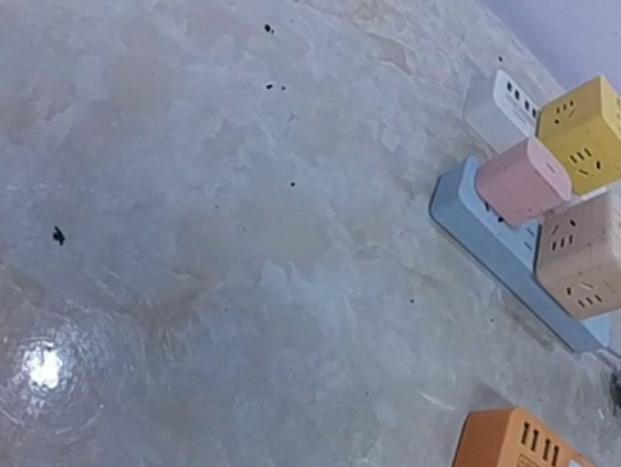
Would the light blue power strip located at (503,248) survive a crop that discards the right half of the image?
No
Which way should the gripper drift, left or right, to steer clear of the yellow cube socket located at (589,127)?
Left
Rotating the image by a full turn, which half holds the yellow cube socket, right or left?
Right
